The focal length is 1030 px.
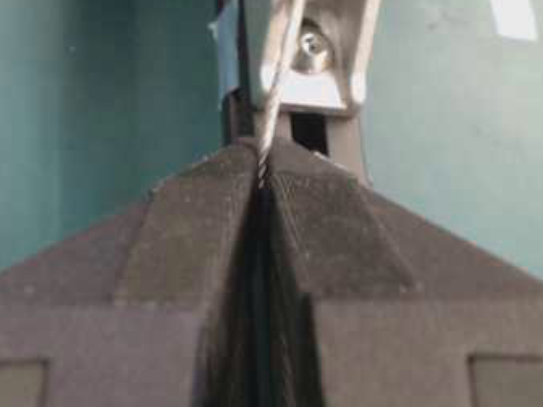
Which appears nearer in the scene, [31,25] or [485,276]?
[485,276]

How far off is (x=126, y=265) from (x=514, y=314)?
0.04 metres

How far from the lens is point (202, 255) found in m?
0.11

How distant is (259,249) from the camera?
0.518ft

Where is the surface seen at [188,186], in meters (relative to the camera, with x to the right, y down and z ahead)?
(-0.011, -0.002, 0.132)

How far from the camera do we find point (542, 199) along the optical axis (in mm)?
228

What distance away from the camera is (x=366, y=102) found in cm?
22.4

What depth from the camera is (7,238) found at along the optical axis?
0.622 ft

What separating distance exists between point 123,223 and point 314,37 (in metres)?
0.07

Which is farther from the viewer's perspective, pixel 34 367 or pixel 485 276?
pixel 485 276

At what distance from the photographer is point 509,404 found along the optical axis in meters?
0.08

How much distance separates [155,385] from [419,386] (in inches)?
0.82

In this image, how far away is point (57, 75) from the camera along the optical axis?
8.04 inches

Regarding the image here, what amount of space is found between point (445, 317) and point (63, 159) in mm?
119

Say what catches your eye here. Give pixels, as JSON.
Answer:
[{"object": "wire", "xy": [280, 65]}]

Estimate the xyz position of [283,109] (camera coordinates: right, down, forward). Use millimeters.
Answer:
(2, -16, 174)

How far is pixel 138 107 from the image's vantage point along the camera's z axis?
8.14 inches
